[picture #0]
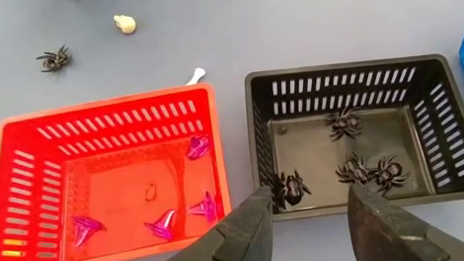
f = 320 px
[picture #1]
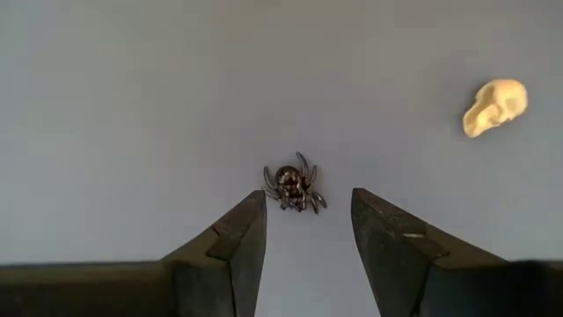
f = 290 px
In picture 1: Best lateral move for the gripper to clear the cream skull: left.
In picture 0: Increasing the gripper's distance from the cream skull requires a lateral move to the right.
